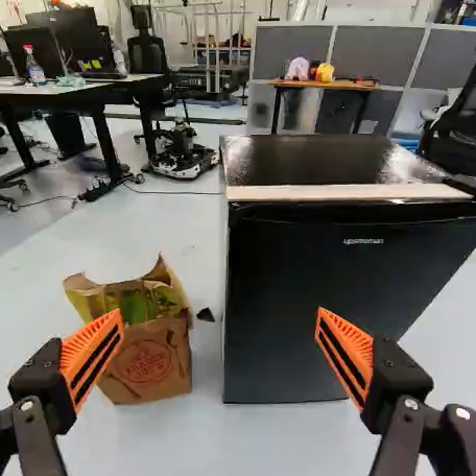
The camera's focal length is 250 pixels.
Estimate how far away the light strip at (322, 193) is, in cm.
43.9
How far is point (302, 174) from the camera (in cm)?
46.7
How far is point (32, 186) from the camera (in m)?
2.242
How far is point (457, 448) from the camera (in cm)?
9.0
